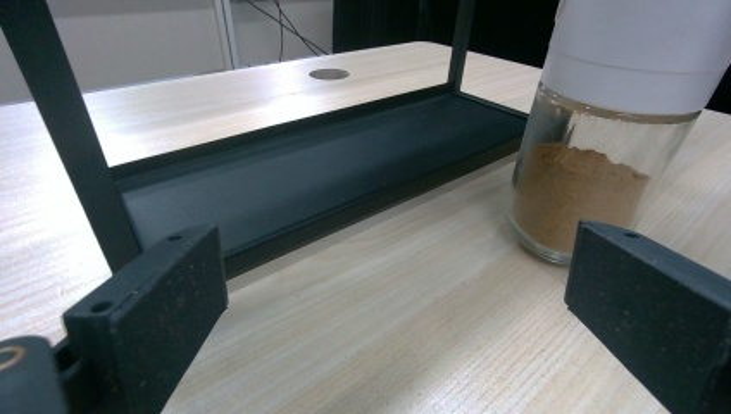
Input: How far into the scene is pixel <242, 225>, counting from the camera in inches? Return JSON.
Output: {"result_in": 7.0}
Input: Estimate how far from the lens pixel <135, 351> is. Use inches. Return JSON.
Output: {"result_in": 2.3}
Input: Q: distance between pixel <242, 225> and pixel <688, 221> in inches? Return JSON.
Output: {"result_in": 9.6}
